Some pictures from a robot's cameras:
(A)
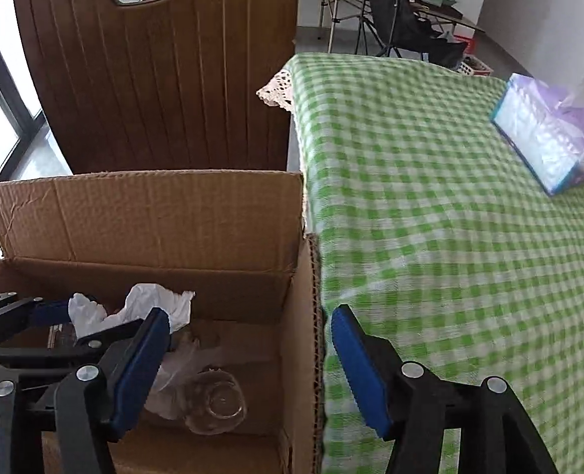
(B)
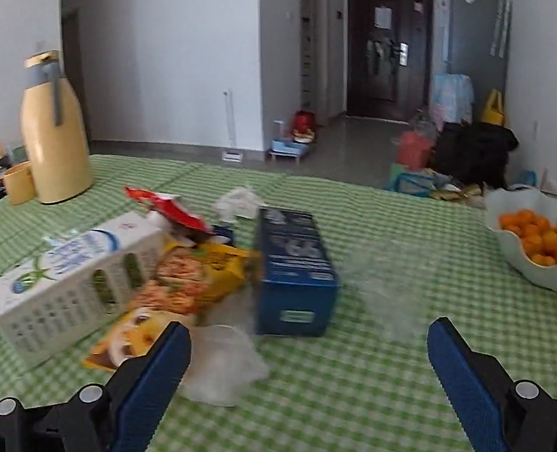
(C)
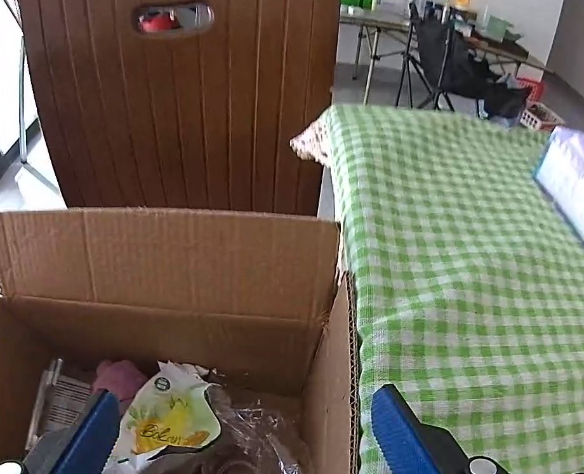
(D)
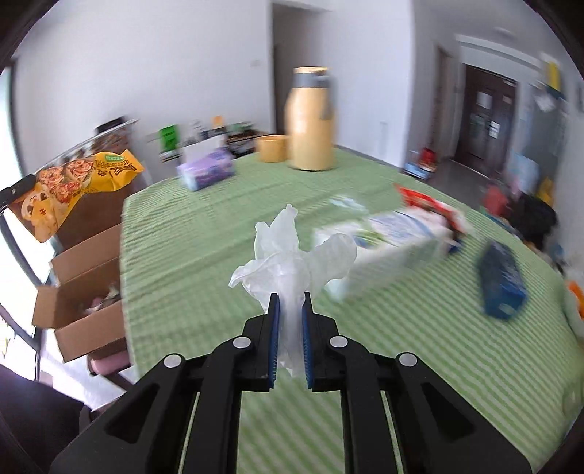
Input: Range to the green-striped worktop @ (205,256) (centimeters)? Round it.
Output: 36 centimeters.
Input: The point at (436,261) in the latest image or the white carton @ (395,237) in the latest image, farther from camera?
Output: The point at (436,261) in the latest image.
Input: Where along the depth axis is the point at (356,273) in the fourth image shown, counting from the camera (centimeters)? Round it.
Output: 26 centimeters.
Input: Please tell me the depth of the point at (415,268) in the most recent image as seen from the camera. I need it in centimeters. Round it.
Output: 32 centimeters.
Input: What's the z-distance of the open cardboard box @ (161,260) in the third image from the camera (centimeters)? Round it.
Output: 28 centimeters.
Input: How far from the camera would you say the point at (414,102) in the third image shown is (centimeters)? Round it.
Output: 184 centimeters.
